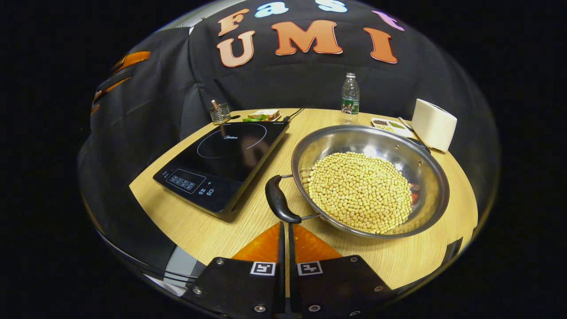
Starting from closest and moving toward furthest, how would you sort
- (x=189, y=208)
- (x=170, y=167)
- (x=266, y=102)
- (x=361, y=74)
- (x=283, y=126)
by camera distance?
(x=189, y=208), (x=170, y=167), (x=283, y=126), (x=361, y=74), (x=266, y=102)

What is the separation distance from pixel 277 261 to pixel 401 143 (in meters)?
0.354

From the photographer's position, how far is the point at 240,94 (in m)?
0.824

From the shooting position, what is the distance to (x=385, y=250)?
0.131m

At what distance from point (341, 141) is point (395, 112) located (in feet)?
2.196

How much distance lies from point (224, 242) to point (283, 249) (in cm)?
13.7

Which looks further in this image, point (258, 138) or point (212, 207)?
point (258, 138)

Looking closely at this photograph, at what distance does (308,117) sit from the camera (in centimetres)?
59.8

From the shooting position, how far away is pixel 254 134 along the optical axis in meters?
0.373

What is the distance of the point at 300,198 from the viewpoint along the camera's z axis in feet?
0.804

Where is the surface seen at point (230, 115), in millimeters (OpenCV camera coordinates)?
(-293, -288, 692)

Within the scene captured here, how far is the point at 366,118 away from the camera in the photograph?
55.8 cm

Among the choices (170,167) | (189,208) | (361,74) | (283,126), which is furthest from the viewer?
(361,74)

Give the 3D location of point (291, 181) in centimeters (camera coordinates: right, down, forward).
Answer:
(1.4, 4.3, 27.9)

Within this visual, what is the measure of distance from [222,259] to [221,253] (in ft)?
0.440

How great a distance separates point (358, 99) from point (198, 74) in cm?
113.9

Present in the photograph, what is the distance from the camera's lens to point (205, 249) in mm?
159

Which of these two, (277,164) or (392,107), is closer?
(277,164)

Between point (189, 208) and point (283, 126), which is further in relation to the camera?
point (283, 126)

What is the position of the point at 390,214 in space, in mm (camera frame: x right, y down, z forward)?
(170, 93, 167)

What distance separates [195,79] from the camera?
794 mm

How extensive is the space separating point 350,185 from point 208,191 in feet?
0.802

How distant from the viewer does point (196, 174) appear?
0.249m
